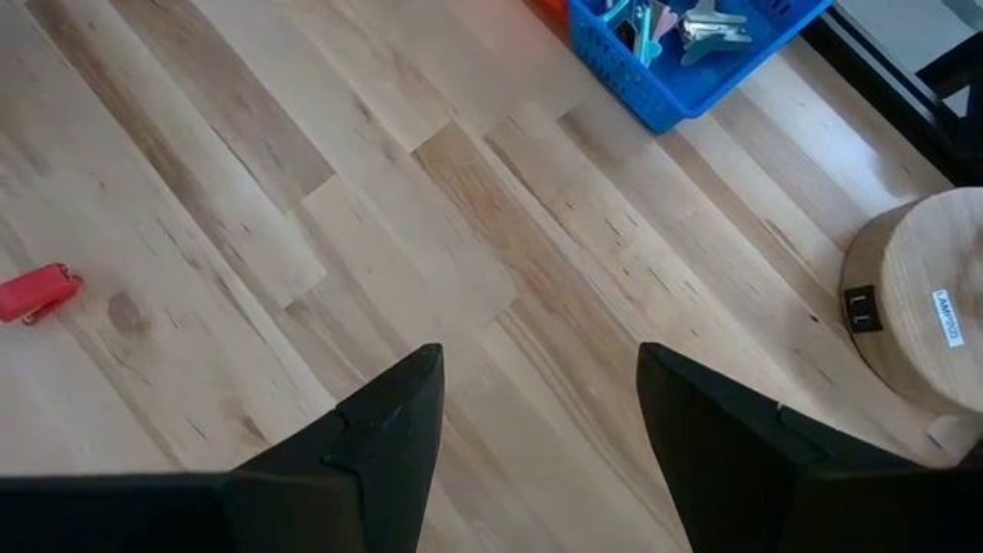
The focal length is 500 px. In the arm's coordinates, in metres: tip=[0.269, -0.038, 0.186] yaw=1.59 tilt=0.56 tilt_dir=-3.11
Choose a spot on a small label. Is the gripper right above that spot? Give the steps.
Small label: pixel (940, 297)
Where the gripper would land: (521, 372)
Gap right in the picture ≈ 0.249 m
Gap up in the picture ≈ 0.043 m
Picture right, in the arm's axes = (cos(yaw), sin(yaw)) = (cos(1.59), sin(1.59)) = (-0.019, 1.000)
Picture up, in the arm's axes = (-sin(yaw), cos(yaw)) = (-1.000, -0.019)
Move = gap right × picture right + gap up × picture up = 0.249 × (-0.019, 1.000) + 0.043 × (-1.000, -0.019) = (-0.048, 0.248) m
New position = tip + move = (0.269, -0.038) + (-0.048, 0.248) = (0.221, 0.210) m
Distance to move = √((-0.048)² + 0.248²) = 0.253 m
Lined up (within 0.02 m)? 0.253 ≥ 0.02, so no
